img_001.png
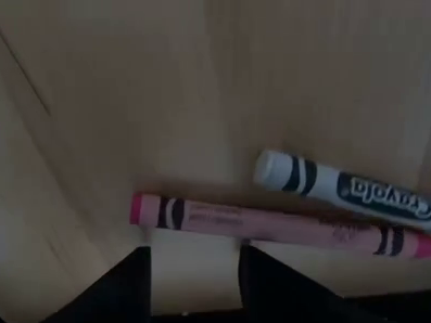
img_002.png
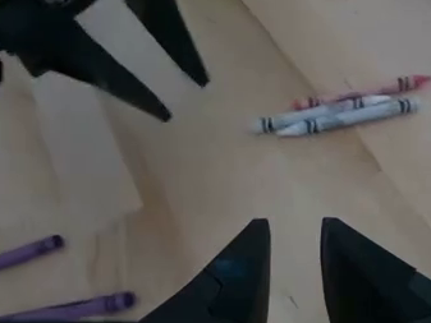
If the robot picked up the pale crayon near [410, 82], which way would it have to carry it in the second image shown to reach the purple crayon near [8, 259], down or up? down
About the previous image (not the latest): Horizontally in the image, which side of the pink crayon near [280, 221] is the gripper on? left
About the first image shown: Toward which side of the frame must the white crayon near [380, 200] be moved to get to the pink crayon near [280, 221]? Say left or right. left
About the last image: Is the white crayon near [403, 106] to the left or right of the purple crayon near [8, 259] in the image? right
